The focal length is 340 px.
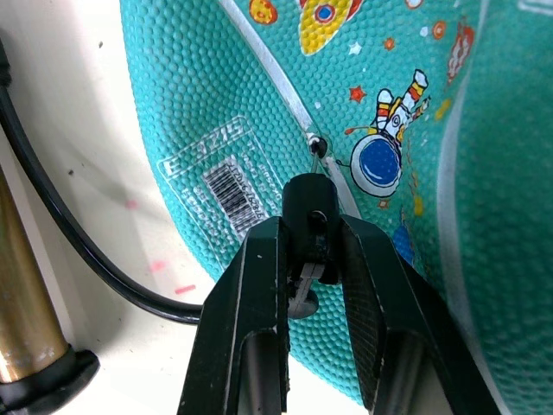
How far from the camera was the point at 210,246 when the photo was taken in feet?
0.37

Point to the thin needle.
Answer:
(318,151)

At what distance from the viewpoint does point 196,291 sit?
0.18m

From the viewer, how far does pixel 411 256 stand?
86 millimetres

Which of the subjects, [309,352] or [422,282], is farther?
[309,352]

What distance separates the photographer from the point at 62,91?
0.545 feet

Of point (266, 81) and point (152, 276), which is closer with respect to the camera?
point (266, 81)

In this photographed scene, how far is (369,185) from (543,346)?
2.71 inches

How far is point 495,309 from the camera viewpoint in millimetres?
63

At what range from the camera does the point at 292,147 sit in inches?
4.77

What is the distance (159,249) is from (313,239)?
0.376ft

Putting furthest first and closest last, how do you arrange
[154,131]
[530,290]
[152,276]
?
[152,276]
[154,131]
[530,290]

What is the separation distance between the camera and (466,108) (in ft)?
0.23

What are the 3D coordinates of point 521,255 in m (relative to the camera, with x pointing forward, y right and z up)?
(0.061, 0.044, -0.010)

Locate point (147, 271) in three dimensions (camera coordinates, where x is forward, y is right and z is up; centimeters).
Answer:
(17.9, -7.0, -3.7)

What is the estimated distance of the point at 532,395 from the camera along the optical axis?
0.06 meters

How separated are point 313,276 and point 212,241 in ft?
0.13

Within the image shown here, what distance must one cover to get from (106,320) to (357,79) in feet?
0.57
